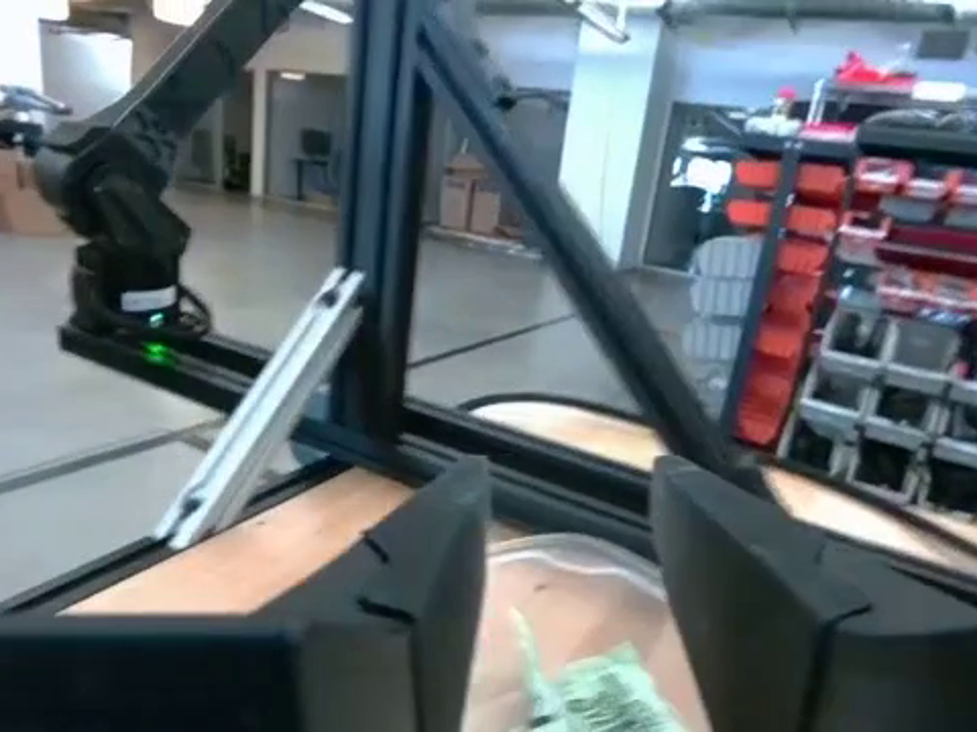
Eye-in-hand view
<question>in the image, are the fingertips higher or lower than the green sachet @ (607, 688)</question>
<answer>Higher.</answer>
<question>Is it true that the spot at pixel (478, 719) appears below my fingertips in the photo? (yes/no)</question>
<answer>Yes.</answer>
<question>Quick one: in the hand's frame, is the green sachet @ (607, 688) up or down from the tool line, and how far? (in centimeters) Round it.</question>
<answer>Down 12 centimeters.</answer>
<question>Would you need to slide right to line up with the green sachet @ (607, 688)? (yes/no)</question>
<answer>Yes.</answer>
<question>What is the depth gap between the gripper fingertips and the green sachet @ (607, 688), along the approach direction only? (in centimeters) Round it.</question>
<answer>About 7 centimeters.</answer>
